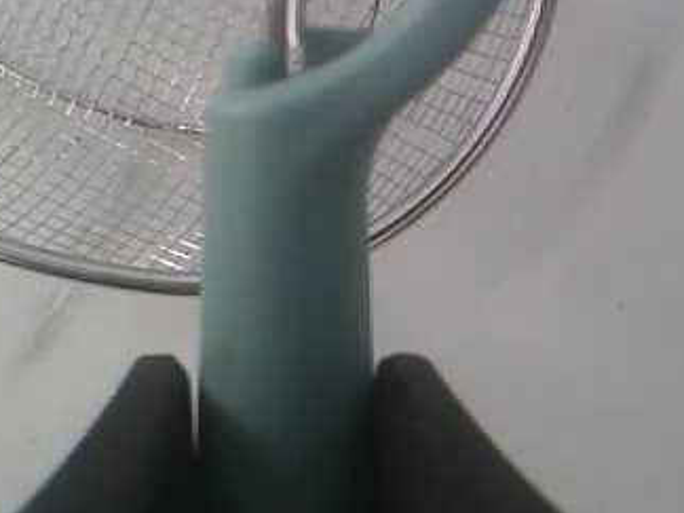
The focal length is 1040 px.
Query: What depth would a depth sensor at the camera report for the point at [324, 488] (inches)? Digits only.
Result: 4.2
Query: The point at [476, 245] is how far from the camera (inches)? Digits only.
Result: 13.0
Query: Which is further off, the point at [222, 414] or the point at [670, 195]?
Result: point at [670, 195]
Query: Would you say the point at [495, 429] lies more than 30 inches from where the camera is? (yes/no)
Result: no
Query: Let me know the depth of the point at [138, 338]. Answer in inches. Digits only.
Result: 13.4
Query: Estimate how far from the lens the point at [454, 267] is. Answer in inches. Digits only.
Result: 13.0
Query: How far is the point at [495, 429] from the point at [138, 338] (inches)? Digits only.
Result: 4.6
Query: How far are the point at [670, 195] and the point at [454, 267] from each other (inches)? Digits only.
Result: 2.7
